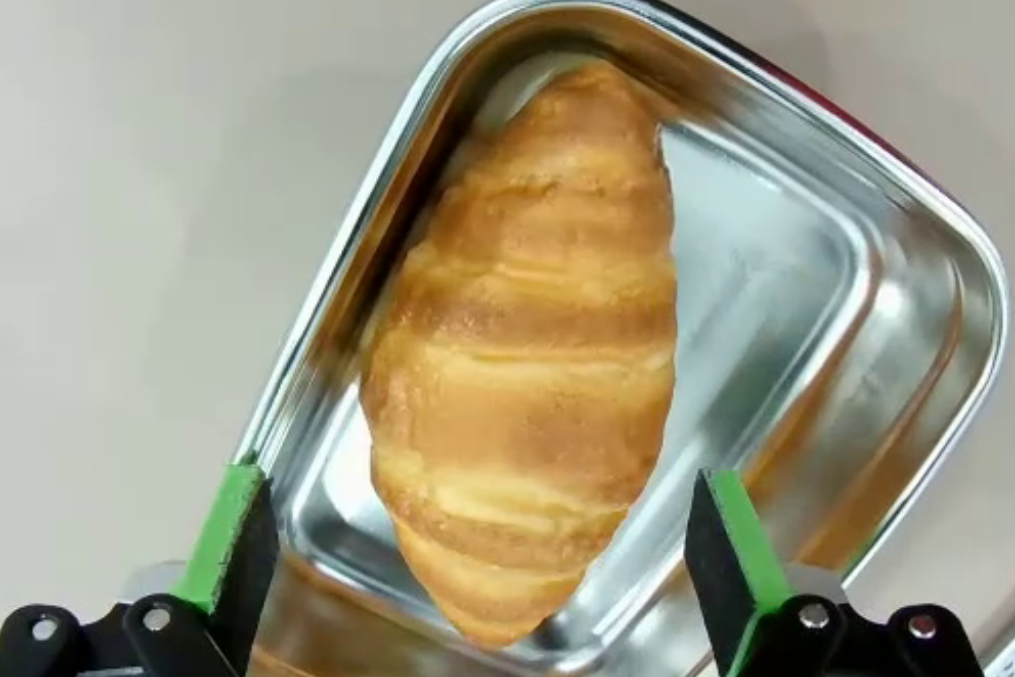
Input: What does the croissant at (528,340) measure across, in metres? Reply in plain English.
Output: In reality, the croissant at (528,340) is 0.067 metres wide.
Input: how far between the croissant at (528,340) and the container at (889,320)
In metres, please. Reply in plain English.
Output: distance from the croissant at (528,340) to the container at (889,320) is roughly 0.091 metres
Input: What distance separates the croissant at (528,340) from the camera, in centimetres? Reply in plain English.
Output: In this image, the depth of the croissant at (528,340) is roughly 14.0 centimetres.
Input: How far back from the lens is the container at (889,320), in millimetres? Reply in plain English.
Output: Along the camera's viewing axis, the container at (889,320) is 160 millimetres out.
